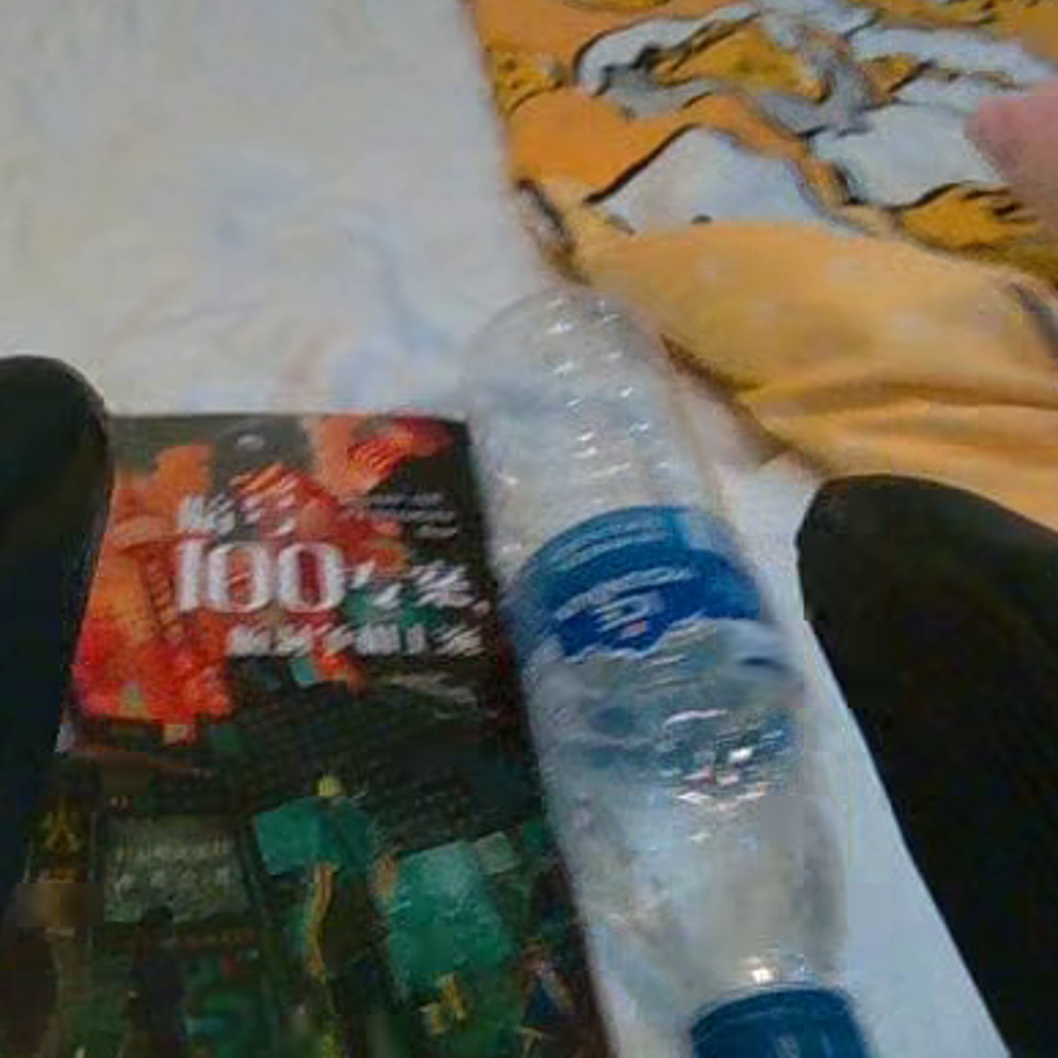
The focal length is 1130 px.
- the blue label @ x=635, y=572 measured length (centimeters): 5.4
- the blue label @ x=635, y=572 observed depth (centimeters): 25.4
